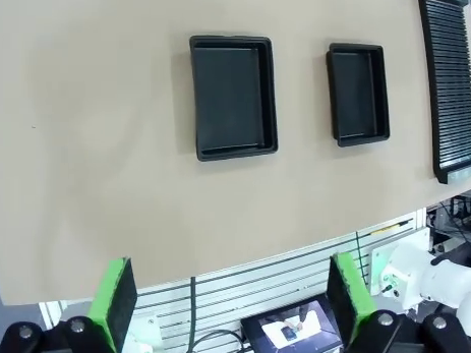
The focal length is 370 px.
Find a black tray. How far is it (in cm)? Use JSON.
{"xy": [232, 65], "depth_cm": 58.6}
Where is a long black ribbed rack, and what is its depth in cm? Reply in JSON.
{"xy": [442, 3], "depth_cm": 74.9}
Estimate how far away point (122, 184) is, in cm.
53.8
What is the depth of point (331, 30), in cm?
65.6
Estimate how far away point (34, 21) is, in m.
0.463
